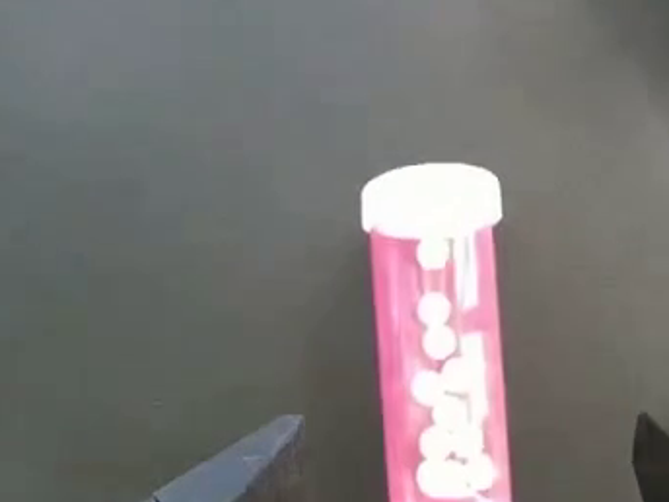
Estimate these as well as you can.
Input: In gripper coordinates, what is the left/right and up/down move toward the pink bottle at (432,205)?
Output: left: 1.0 centimetres and up: 3.8 centimetres
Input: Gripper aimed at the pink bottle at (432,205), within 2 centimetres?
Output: no
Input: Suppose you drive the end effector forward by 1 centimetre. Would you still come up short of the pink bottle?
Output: yes
